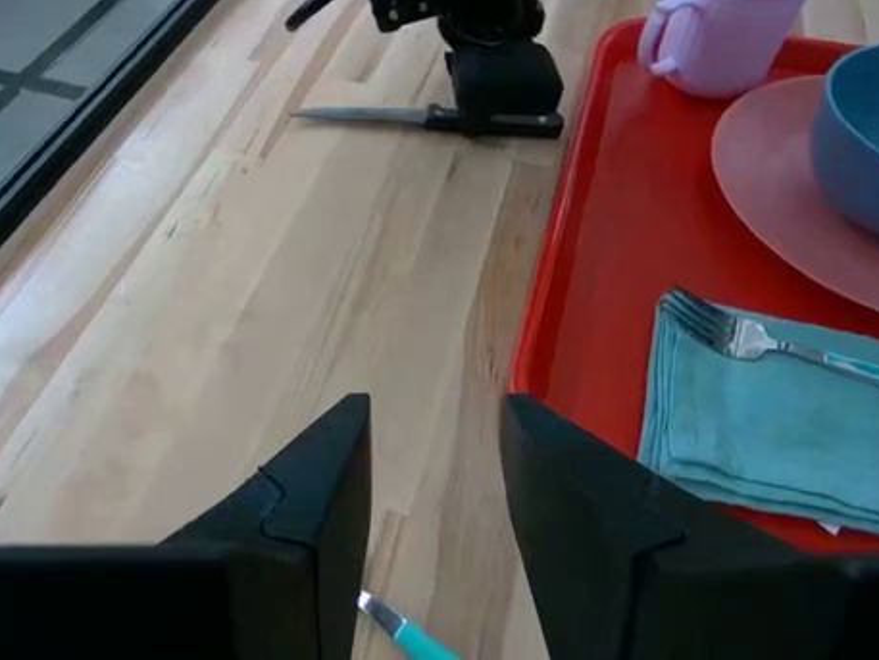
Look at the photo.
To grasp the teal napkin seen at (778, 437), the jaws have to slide right.
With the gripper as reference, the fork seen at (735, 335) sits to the right.
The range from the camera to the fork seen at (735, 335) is 35.9 centimetres.
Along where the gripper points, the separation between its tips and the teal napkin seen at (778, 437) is 18.6 centimetres.
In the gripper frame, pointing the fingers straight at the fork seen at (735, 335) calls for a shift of 19.1 centimetres to the right and 7.7 centimetres down.
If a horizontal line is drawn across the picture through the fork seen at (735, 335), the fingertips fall below it.
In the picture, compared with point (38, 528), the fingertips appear higher.
